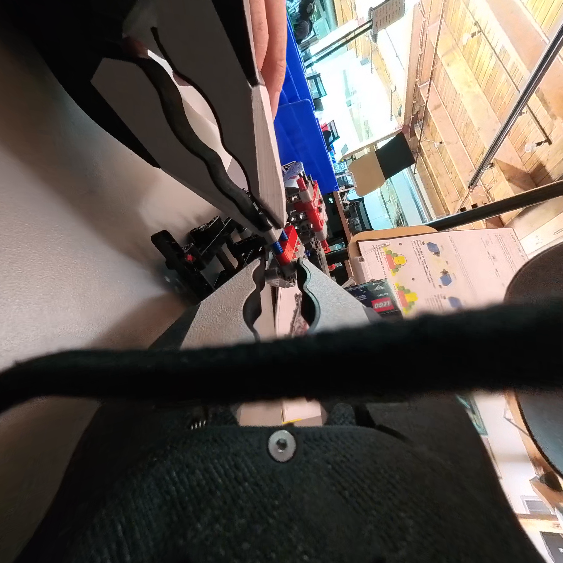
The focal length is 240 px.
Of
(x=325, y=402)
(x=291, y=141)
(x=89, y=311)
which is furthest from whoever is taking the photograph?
(x=291, y=141)

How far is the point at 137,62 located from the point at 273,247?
0.320 feet

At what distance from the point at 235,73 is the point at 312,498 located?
13.0 centimetres

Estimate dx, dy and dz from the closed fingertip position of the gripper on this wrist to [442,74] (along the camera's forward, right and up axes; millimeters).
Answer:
(4713, 3307, 4259)

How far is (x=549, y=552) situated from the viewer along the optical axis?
14.181ft

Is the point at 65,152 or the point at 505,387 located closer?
the point at 505,387

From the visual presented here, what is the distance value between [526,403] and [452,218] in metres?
0.855

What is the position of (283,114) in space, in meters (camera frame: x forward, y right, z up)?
(0.335, 0.003, 0.236)

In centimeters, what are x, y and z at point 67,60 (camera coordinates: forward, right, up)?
(9.5, -8.6, 8.9)

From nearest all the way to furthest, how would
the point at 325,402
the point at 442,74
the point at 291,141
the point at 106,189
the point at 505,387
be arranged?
1. the point at 505,387
2. the point at 325,402
3. the point at 106,189
4. the point at 291,141
5. the point at 442,74

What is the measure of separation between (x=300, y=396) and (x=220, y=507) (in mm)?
25

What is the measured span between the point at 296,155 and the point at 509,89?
17.361ft

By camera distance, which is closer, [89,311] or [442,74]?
[89,311]

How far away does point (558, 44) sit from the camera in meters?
2.237

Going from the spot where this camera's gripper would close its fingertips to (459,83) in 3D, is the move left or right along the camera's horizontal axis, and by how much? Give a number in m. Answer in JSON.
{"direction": "right", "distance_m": 3.201}

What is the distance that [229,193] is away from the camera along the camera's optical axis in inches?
4.76

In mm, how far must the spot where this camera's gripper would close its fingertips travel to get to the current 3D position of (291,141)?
320

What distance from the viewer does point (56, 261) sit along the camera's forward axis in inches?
3.72

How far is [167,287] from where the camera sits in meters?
0.142

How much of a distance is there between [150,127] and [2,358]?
0.103 meters

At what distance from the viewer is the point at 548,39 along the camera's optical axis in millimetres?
2730

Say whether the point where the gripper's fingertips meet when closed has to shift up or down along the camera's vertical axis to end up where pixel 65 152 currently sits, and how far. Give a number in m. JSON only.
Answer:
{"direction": "up", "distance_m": 0.045}

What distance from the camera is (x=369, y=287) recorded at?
421 millimetres

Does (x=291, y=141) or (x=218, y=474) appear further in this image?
(x=291, y=141)

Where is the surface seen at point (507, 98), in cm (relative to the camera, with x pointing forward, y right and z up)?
(361.5, 345.3, 280.3)

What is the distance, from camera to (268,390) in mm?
57

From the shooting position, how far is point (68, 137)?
0.368ft
